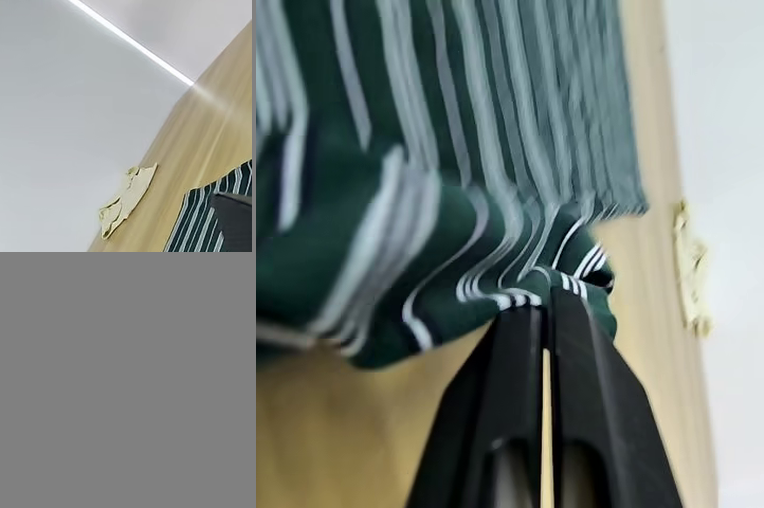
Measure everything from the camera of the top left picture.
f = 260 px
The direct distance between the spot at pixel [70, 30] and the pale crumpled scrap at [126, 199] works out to 62.7 centimetres.
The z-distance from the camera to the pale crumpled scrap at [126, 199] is 68.5 centimetres.
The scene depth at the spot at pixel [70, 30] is 96.6 centimetres.
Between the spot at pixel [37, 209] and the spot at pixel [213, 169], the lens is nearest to the spot at pixel [213, 169].
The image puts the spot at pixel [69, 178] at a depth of 73.5 centimetres.
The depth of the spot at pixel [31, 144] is 72.6 centimetres.
